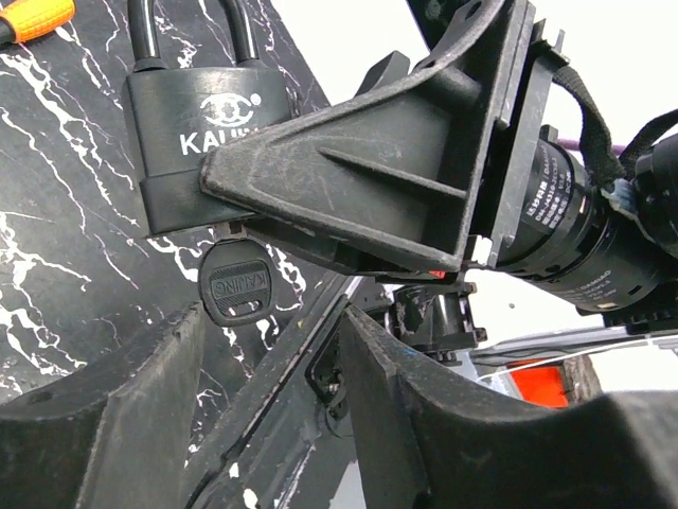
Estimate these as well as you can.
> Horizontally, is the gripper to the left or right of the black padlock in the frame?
right
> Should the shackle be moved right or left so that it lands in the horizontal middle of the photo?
right
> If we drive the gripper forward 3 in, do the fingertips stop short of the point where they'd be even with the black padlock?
nope
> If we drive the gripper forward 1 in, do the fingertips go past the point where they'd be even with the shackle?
nope
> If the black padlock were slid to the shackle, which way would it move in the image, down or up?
up
